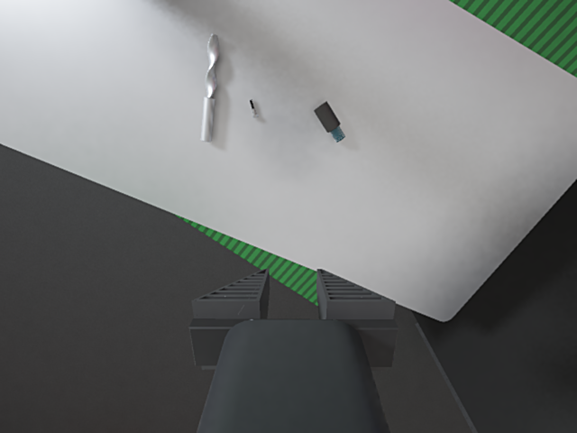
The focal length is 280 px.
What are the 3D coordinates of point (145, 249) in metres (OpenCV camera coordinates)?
(-0.732, 0.169, 1.430)

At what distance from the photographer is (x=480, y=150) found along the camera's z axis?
33.1 cm

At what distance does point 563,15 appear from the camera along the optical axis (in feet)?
0.913

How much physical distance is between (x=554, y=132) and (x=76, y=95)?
54.8cm

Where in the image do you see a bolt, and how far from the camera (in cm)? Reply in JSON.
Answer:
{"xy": [253, 110], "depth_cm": 31.4}

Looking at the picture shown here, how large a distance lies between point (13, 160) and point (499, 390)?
73.50 inches

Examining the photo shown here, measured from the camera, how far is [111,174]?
0.352 m

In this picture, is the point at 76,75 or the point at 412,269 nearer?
the point at 76,75

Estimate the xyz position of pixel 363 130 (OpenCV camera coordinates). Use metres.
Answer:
(0.088, -0.100, 0.325)

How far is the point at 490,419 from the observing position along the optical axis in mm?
462

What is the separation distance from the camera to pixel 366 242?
0.382 meters

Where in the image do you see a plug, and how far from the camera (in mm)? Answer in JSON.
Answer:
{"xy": [329, 121], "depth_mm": 308}

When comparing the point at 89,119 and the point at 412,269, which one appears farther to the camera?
the point at 412,269

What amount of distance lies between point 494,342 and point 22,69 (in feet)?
2.689

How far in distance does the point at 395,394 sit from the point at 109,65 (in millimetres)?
2199

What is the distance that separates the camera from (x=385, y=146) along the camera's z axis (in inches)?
13.05

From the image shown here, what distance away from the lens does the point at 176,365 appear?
1.757 m

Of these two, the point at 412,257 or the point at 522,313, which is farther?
the point at 522,313

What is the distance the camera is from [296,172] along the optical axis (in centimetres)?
34.6
